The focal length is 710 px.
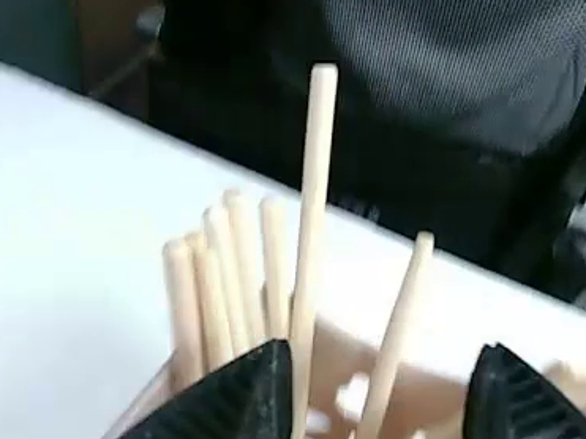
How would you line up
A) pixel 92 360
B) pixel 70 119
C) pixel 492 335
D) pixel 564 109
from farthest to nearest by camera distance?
pixel 564 109 > pixel 70 119 > pixel 492 335 > pixel 92 360

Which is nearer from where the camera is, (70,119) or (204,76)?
(70,119)

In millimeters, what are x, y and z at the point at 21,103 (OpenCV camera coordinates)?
(-167, -71, 462)

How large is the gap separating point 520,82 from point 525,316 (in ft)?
0.76

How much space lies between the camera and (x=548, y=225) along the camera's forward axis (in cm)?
65.1

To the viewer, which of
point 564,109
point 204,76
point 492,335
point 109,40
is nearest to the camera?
point 492,335

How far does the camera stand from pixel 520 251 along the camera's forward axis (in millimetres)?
686

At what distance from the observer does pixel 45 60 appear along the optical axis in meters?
1.10

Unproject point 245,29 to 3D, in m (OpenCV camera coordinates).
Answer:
(-0.042, -0.170, 0.653)

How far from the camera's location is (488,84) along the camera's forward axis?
56.0 cm

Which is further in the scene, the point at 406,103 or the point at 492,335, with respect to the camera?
the point at 406,103

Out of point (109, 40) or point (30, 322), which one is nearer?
point (30, 322)

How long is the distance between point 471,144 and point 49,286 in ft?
1.29

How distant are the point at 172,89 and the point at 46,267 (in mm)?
388

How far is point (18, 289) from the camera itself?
14.13 inches

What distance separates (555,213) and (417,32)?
21.8 centimetres

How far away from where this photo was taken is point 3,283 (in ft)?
1.18

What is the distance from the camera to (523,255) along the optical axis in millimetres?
687

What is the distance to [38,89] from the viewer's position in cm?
47.6

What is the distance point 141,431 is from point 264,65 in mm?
588

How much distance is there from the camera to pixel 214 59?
69.2 cm

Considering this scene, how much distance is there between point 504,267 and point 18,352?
0.51 metres

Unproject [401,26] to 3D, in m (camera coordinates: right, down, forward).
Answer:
(0.084, -0.148, 0.550)
